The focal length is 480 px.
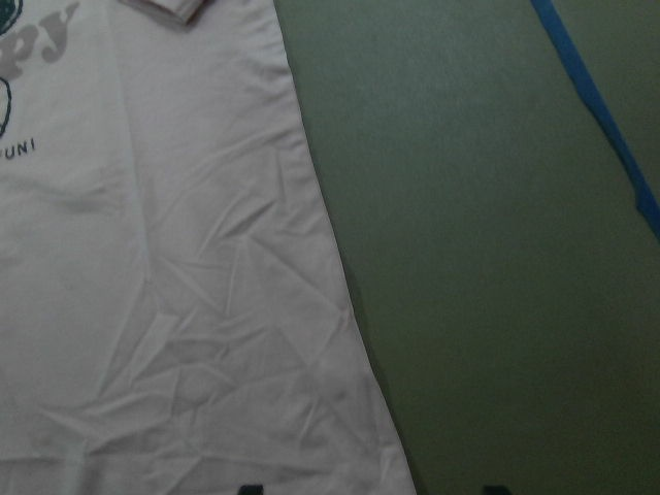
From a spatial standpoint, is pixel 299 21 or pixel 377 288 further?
pixel 299 21

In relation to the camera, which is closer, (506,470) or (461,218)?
(506,470)

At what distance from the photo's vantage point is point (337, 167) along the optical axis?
0.278 meters

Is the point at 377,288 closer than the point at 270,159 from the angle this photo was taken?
Yes

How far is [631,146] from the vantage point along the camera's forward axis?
0.244 metres

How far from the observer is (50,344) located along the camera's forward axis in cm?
29.3

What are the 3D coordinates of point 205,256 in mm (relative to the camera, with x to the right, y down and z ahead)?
(-75, 6, 283)

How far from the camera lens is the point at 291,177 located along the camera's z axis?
0.927 feet

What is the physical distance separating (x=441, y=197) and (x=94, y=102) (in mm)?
245

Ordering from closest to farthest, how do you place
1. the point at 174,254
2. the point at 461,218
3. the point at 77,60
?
1. the point at 461,218
2. the point at 174,254
3. the point at 77,60

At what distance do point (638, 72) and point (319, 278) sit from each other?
0.665ft

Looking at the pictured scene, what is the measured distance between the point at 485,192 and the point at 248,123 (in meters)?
0.149

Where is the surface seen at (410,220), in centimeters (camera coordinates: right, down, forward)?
(4.4, -1.4, 26.1)

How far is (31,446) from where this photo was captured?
28.0 cm

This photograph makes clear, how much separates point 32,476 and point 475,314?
26.9 centimetres

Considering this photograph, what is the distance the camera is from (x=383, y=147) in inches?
10.82

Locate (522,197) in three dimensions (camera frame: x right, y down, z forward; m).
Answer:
(0.100, -0.025, 0.251)

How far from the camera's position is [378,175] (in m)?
0.271

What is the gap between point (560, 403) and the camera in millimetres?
225

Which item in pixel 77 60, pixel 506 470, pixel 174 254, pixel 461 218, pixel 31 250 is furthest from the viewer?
pixel 77 60

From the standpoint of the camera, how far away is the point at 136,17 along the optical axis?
33.8 cm

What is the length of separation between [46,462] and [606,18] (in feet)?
1.332

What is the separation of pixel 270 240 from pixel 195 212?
5.3 centimetres
